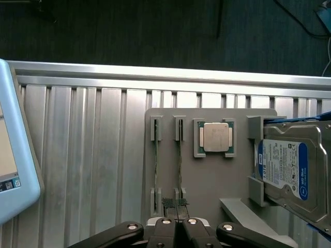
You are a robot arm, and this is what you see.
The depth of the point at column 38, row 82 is 12.6 inches.
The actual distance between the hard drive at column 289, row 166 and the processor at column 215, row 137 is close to 4.1 inches.
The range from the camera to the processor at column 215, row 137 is 12.0 inches.
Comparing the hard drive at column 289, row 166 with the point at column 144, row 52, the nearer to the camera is the hard drive at column 289, row 166.
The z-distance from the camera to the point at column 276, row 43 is 47.5 inches.
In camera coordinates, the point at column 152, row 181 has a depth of 12.4 inches.
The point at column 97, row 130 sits 12.7 inches from the camera.
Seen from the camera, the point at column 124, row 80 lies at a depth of 12.9 inches.
